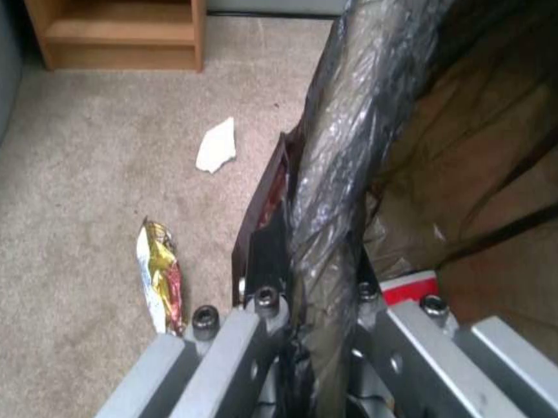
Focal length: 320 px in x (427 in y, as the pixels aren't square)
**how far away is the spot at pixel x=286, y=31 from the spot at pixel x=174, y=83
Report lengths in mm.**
It's about 440 millimetres.

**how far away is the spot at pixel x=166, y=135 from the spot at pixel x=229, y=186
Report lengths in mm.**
It's about 193 millimetres.

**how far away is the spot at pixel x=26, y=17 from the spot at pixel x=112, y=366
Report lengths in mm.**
It's about 851 millimetres.

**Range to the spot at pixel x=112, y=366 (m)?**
Roughly 0.424 metres.

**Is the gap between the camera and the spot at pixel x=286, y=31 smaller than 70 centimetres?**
No

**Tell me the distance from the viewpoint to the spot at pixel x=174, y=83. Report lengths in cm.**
Roughly 83.8 centimetres.

